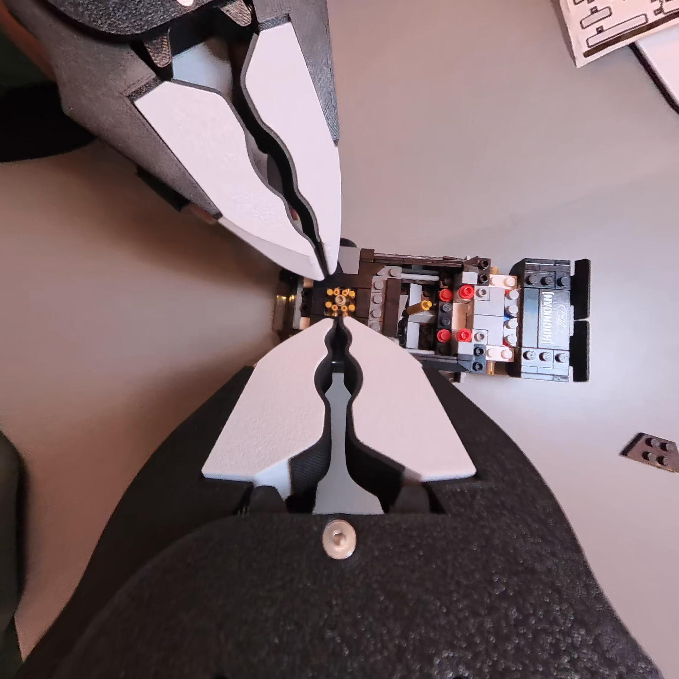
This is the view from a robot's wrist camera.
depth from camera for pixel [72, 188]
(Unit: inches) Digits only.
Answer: 8.0
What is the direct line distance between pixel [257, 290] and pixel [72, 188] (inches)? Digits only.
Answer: 6.2
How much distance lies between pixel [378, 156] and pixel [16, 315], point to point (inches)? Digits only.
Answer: 10.7
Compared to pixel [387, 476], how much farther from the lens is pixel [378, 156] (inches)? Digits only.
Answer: 4.9
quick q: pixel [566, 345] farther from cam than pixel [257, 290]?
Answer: no
